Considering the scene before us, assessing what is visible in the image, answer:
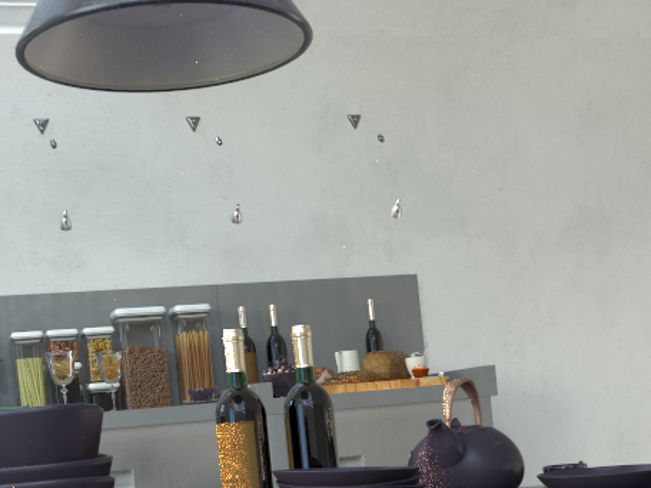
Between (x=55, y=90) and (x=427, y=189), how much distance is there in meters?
1.39

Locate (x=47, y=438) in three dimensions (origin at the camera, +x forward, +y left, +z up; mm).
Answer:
(1193, 270, -187)

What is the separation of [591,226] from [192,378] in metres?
1.74

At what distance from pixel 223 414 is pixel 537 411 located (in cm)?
283

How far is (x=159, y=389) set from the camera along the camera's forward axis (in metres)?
4.17

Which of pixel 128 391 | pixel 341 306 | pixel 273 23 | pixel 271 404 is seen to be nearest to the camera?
pixel 273 23

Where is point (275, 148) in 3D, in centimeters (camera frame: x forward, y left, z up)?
(459, 17, 34)

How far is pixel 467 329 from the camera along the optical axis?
15.5 feet

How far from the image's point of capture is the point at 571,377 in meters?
4.83

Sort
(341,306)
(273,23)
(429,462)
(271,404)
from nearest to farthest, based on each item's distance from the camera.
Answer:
(273,23) < (429,462) < (271,404) < (341,306)

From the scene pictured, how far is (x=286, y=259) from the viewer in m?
4.54

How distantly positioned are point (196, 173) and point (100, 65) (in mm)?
2454

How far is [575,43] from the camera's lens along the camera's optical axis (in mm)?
5065

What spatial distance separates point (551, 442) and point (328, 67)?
162 cm

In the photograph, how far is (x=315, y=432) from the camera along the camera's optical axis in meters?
2.17

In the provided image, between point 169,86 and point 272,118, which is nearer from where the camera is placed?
point 169,86

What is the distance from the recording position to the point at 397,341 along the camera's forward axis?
182 inches

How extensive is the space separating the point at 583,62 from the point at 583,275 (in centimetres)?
83

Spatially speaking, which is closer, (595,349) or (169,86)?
(169,86)

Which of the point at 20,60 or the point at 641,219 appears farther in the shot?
the point at 641,219

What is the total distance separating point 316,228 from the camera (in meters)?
4.59

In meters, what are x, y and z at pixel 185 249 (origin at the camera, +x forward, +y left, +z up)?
(4.42, 0.49, -0.02)

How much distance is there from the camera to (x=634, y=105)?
511cm
